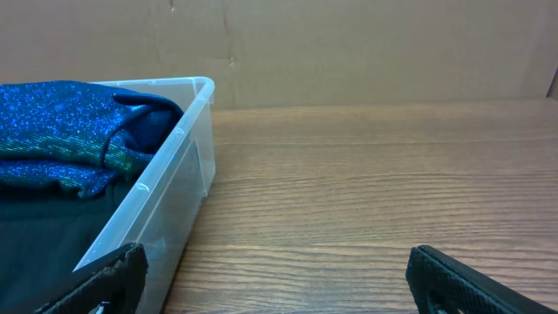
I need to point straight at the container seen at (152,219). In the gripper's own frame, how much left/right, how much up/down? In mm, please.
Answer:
93mm to the left; 58mm down.
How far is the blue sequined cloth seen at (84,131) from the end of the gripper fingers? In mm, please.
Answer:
Approximately 220mm.
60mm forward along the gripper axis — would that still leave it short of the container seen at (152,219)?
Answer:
Yes.
